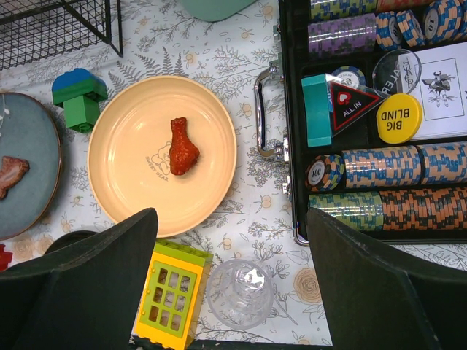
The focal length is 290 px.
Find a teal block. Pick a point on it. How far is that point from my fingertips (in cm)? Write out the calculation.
Where the fingertips would meet: at (231, 215), depth ~ 14.9 cm
Teal block: at (317, 109), depth ~ 31.2 cm
Forward = object depth - fingertip depth = 31.2 - 14.9 = 16.3 cm
Right of the fingertips ~ 9.2 cm
Down from the fingertips ~ -9.4 cm
Distance = sqrt(forward**2 + right**2 + down**2) = sqrt(16.3**2 + 9.2**2 + (-9.4)**2) = 20.9 cm
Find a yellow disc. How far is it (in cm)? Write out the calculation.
Pixel: (399, 118)
Opposite edges: (396, 94), (402, 142)
Apparent size = sqrt((402 - 396)**2 + (142 - 94)**2) = 48 px
Actual size ~ 4.8 cm
Distance = focal length * actual size / apparent size = 290 * 4.8 / 48 = 29.0 cm
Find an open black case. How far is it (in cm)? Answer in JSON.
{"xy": [292, 109], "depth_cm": 30.5}
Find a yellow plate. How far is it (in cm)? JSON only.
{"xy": [139, 181], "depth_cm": 37.3}
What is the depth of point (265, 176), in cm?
34.2
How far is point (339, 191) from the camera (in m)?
0.290
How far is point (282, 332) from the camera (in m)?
0.321
